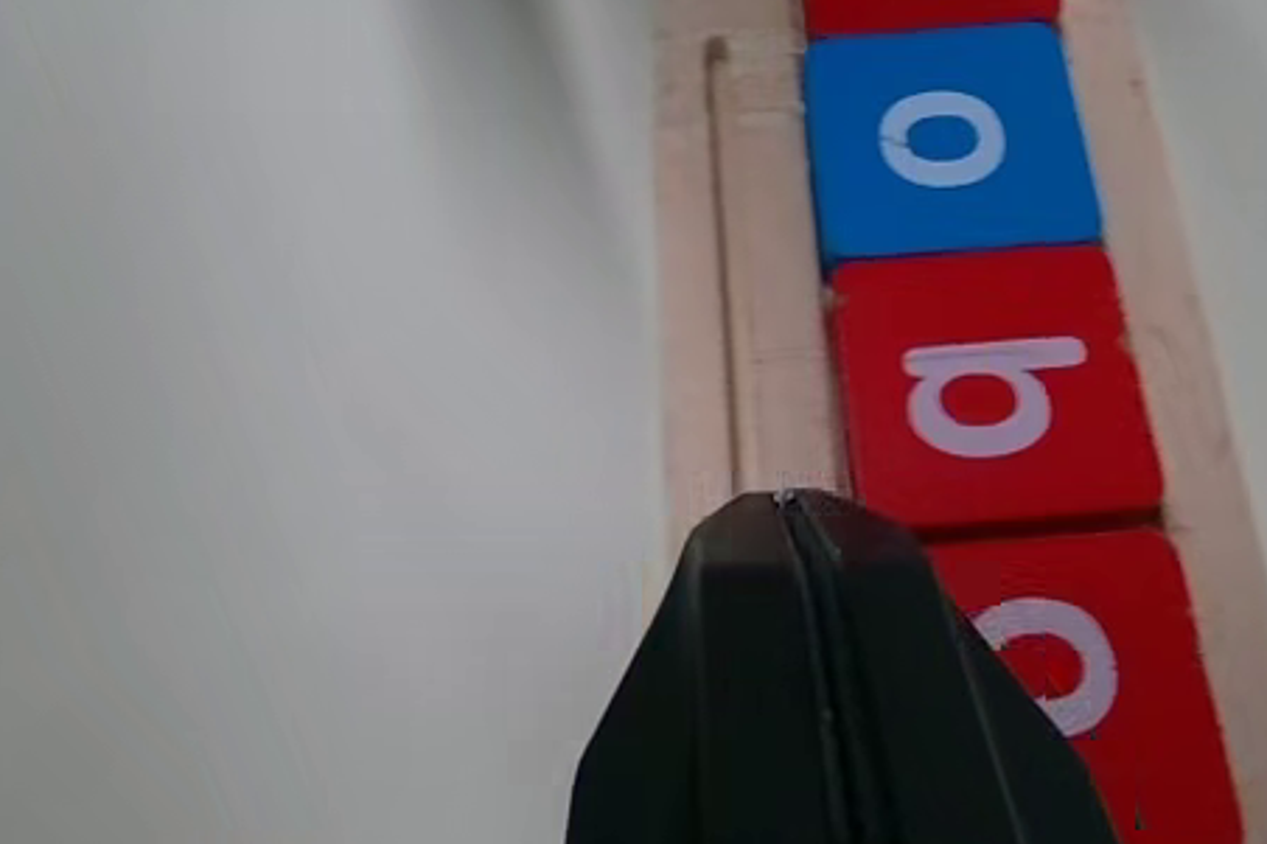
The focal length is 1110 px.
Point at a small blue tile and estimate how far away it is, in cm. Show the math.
Pixel: (946, 130)
Edge pixels: (810, 154), (1081, 129)
Size in the image = sqrt((1081 - 810)**2 + (154 - 129)**2) = 272 px
True size ~ 3.2 cm
Depth = focal length * true size / size in the image = 1110 * 3.2 / 272 = 13.1 cm
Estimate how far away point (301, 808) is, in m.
0.132
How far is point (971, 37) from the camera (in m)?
0.137
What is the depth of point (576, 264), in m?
0.149
